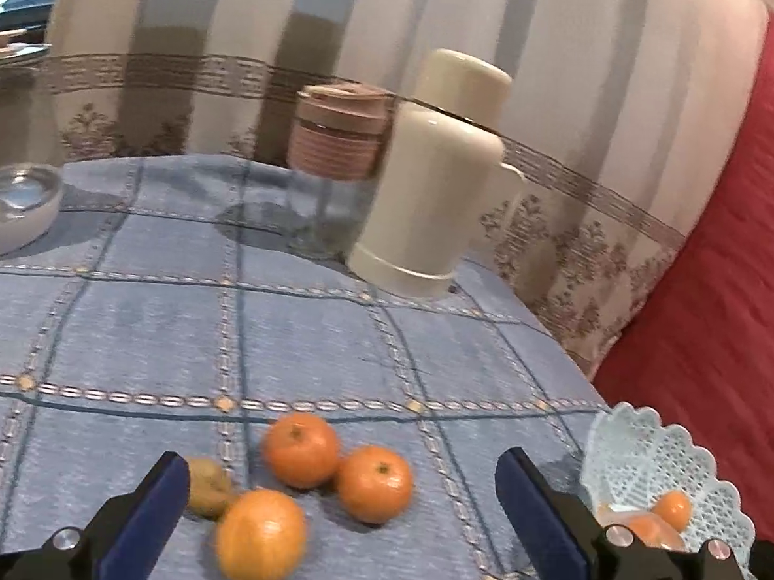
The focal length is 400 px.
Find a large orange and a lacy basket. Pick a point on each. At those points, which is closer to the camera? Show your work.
Large orange: at (301, 445), depth ≈ 18.7 cm
Lacy basket: at (639, 459), depth ≈ 25.3 cm
Comparison: 18.7 < 25.3
Closer to the camera: large orange
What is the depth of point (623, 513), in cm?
22.8
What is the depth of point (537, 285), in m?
0.761
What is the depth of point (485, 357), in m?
0.342
